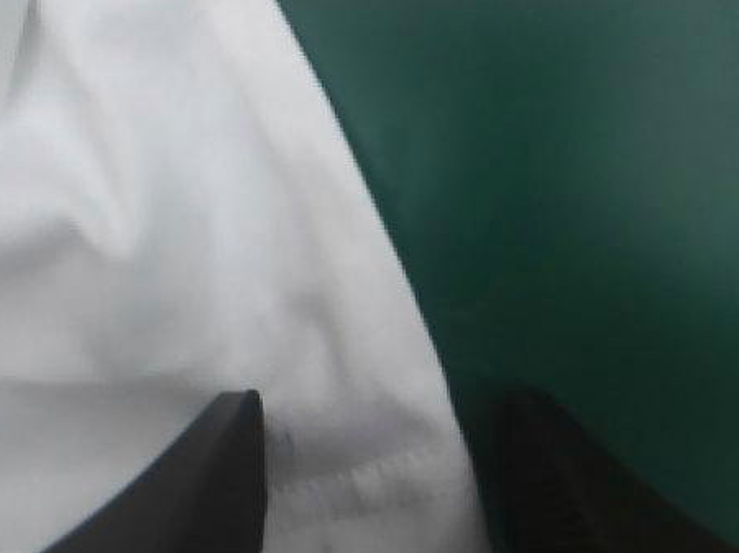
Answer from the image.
(1) Answer this for the image: the spot at pixel (184, 545) closer to the camera than the spot at pixel (631, 156)? Answer yes or no.
Solution: yes
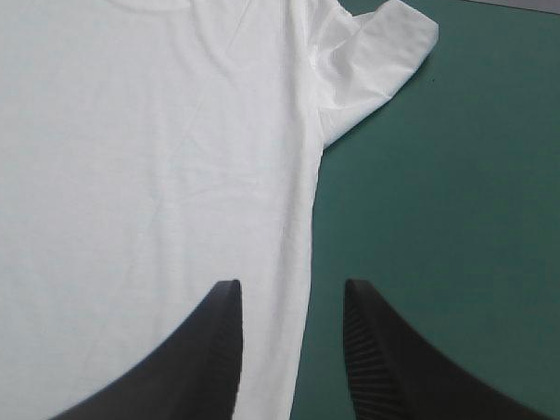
(2) Answer this for the image: the spot at pixel (523, 98) closer to the camera than the spot at pixel (172, 347)? Answer yes or no.
Solution: no
